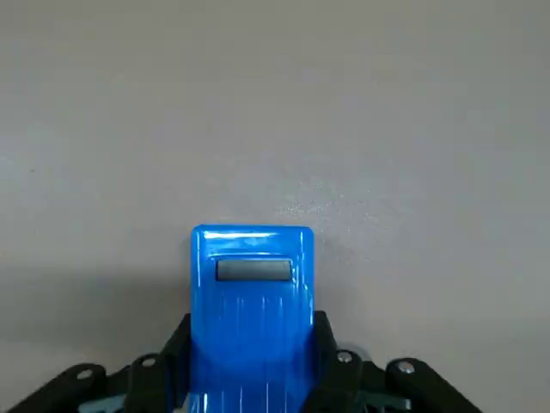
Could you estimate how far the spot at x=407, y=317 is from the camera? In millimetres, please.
168

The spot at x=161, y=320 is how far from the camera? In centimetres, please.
16.0

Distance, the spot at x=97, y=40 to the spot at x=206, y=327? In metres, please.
0.160

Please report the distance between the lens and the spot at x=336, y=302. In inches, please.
6.6

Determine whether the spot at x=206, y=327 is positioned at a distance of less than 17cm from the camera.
yes

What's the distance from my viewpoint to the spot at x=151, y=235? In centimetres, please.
16.5

